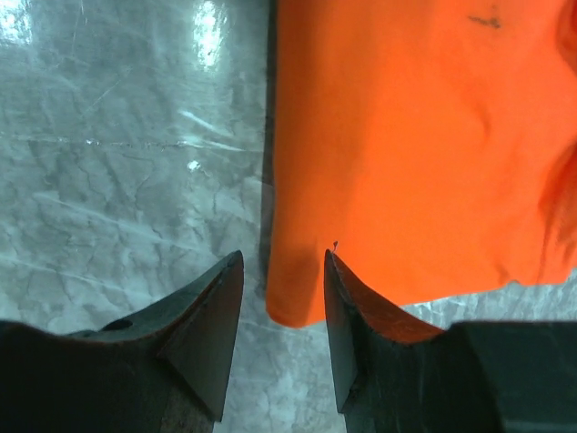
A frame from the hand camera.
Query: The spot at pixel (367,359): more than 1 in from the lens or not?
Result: Yes.
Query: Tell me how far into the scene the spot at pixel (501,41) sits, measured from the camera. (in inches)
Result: Somewhere near 6.3 in.
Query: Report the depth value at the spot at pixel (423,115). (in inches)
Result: Roughly 6.3 in from the viewpoint.
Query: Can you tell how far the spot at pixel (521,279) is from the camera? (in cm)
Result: Maybe 22.8 cm.
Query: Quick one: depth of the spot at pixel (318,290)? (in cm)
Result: It's roughly 17.7 cm from the lens.
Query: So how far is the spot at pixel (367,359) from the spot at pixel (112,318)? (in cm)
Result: Looks like 14.2 cm.
